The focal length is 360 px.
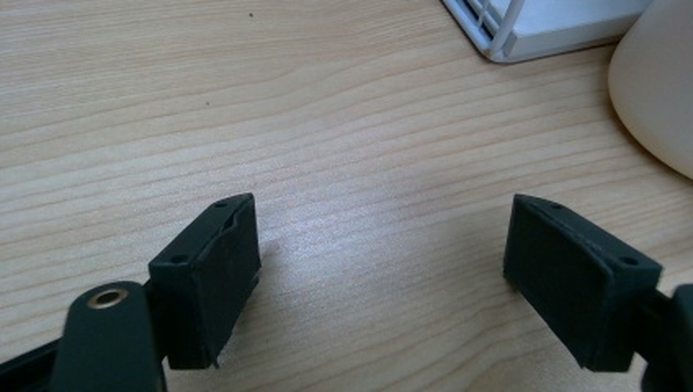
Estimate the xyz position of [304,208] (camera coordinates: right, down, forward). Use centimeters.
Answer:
(-1.3, 0.4, 11.3)

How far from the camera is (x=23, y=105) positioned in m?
0.134

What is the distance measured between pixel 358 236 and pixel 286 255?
0.022 m

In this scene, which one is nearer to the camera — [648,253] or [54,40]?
[648,253]

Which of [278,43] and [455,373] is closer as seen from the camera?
[455,373]

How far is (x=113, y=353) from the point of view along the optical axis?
4.7cm

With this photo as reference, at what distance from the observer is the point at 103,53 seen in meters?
0.149

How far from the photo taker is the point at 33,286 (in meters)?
0.101

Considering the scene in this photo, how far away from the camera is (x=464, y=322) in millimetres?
96

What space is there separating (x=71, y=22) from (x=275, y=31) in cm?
9.4

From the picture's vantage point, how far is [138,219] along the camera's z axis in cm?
11.1

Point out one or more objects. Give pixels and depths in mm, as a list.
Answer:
- mug (659, 90): 110 mm

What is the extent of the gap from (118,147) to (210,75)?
0.145 feet

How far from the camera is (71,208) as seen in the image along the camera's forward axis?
11.3 cm

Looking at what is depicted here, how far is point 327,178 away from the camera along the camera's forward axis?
0.119 meters

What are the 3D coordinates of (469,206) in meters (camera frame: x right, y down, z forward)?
(0.039, 0.003, 0.113)

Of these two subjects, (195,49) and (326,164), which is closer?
(326,164)
